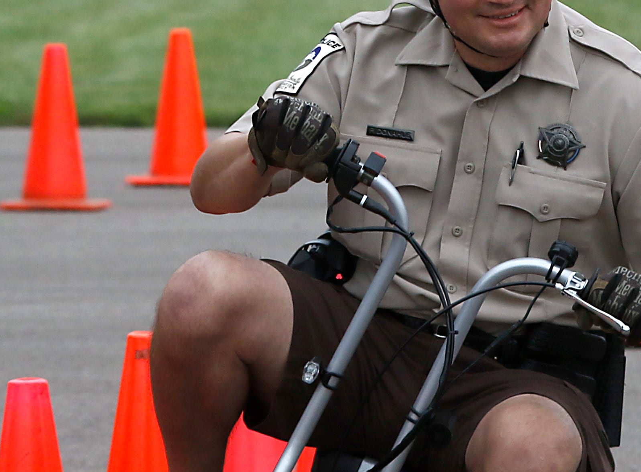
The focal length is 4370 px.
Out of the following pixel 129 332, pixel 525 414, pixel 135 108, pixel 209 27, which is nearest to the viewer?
pixel 525 414

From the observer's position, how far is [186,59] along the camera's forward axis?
24990 millimetres

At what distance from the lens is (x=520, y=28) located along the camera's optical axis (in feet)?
27.7

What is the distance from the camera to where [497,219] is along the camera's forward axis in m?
8.56

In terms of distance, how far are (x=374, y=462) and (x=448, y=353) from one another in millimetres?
447

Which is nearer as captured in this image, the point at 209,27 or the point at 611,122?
the point at 611,122

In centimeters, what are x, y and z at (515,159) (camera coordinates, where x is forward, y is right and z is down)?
(852, 38, -15)

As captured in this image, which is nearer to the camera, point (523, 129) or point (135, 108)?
point (523, 129)

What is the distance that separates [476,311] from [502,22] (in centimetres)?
59

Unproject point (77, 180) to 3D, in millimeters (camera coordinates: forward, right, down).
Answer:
(23505, -1304, -296)

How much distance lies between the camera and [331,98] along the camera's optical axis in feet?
28.6

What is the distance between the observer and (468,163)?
8.57m

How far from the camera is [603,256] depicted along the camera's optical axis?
28.7ft

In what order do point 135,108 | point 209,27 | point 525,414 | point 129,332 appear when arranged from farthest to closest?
1. point 209,27
2. point 135,108
3. point 129,332
4. point 525,414

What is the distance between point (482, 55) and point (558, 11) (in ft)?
0.77

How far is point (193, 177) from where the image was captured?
906 centimetres

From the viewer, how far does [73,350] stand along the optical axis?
16.2 meters

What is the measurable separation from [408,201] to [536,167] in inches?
11.9

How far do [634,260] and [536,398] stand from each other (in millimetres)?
655

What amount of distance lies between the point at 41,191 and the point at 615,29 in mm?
17237

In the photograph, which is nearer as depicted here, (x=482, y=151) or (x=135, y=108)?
(x=482, y=151)

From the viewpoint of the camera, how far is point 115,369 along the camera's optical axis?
15.7 m

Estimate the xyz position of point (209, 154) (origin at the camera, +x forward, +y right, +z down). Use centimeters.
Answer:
(852, -22, -16)
